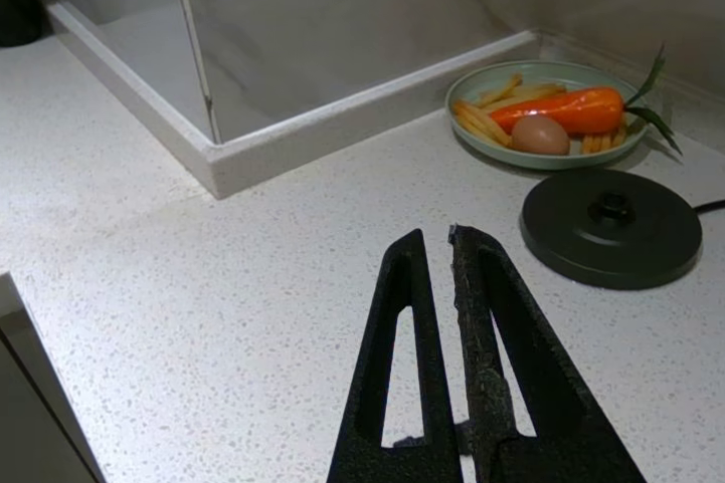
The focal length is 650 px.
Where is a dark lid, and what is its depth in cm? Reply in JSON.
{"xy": [611, 230], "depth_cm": 50.0}
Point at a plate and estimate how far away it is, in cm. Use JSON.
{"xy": [540, 71], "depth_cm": 69.2}
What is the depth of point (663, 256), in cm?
48.0
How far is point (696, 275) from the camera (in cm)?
48.5
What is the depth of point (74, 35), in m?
0.777
